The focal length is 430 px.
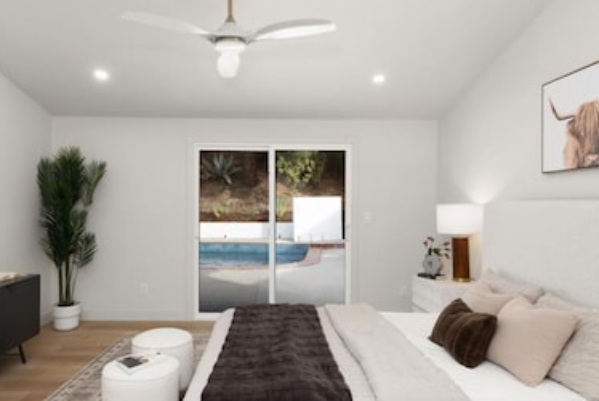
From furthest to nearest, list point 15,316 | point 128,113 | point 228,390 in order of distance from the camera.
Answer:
point 128,113
point 15,316
point 228,390

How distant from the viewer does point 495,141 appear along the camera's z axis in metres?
3.84

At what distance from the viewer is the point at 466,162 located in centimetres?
438

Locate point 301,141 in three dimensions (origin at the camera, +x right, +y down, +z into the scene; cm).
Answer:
(1, -68, 509)

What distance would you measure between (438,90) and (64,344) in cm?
446

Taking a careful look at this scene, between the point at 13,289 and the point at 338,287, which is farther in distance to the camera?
the point at 338,287

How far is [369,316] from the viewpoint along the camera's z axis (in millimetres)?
3065

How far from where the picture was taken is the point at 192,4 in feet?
9.95

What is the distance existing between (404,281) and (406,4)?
10.1 feet

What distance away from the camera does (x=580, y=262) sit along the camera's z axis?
2.51 m

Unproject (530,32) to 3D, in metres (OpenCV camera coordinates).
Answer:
(1.72, -1.25, 3.38)

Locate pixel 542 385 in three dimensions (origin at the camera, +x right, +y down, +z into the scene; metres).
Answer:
(1.16, 0.89, 2.10)

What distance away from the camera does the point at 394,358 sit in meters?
2.24

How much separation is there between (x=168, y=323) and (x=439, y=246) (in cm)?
321

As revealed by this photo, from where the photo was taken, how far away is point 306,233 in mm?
5137

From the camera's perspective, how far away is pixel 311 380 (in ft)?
6.35

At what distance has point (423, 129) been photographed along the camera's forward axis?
203 inches

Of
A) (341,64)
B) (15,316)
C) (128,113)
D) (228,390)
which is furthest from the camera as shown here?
(128,113)

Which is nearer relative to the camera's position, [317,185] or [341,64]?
[341,64]

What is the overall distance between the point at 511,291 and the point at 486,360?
0.64m

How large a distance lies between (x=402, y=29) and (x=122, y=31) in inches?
87.9

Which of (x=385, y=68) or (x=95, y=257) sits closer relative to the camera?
(x=385, y=68)

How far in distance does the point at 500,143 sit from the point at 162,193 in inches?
139
